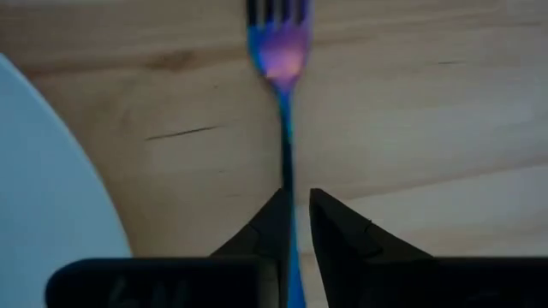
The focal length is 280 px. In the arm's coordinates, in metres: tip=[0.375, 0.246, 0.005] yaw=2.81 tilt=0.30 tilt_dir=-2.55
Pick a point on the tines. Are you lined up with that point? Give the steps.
Tines: at (276, 13)
Spot straight below the gripper: (297, 201)
Offset right in the picture: about -0.010 m
Offset up in the picture: about 0.070 m
Picture right, in the arm's axes = (cos(yaw), sin(yaw)) = (cos(2.81), sin(2.81)) = (-0.946, 0.326)
Picture up, in the arm's axes = (-sin(yaw), cos(yaw)) = (-0.326, -0.946)
Move = offset right * picture right + offset up * picture up = -0.010 * (-0.946, 0.326) + 0.070 * (-0.326, -0.946) = (-0.013, -0.069) m
Goal = tip + move = (0.375, 0.246) + (-0.013, -0.069) = (0.362, 0.177) m
Length of the move = sqrt((-0.013)^2 + (-0.069)^2) = 0.070 m
Lined up (within 0.02 m)? 0.070 >= 0.02, so no
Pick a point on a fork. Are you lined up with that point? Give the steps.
Fork: at (281, 59)
Spot straight below the gripper: (297, 201)
Offset right in the picture: about -0.009 m
Offset up in the picture: about 0.055 m
Picture right, in the arm's axes = (cos(yaw), sin(yaw)) = (cos(2.81), sin(2.81)) = (-0.946, 0.326)
Picture up, in the arm's axes = (-sin(yaw), cos(yaw)) = (-0.326, -0.946)
Move = offset right * picture right + offset up * picture up = -0.009 * (-0.946, 0.326) + 0.055 * (-0.326, -0.946) = (-0.009, -0.055) m
Goal = tip + move = (0.375, 0.246) + (-0.009, -0.055) = (0.366, 0.191) m
Length of the move = sqrt((-0.009)^2 + (-0.055)^2) = 0.056 m
Lined up (within 0.02 m)? 0.056 >= 0.02, so no
